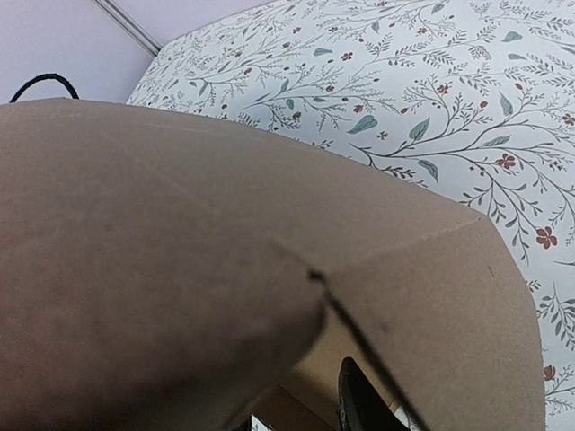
Looking through the camera, the spot at pixel (x=307, y=12) is about 45.7 cm away.
The estimated depth of the spot at pixel (x=330, y=13) from the camera is 42.6 cm.
From where the picture was taken, the spot at pixel (x=386, y=156) is about 28.1 cm away.
The real-world distance between the spot at pixel (x=470, y=115) and the spot at pixel (x=411, y=163) is approximately 8.2 cm.
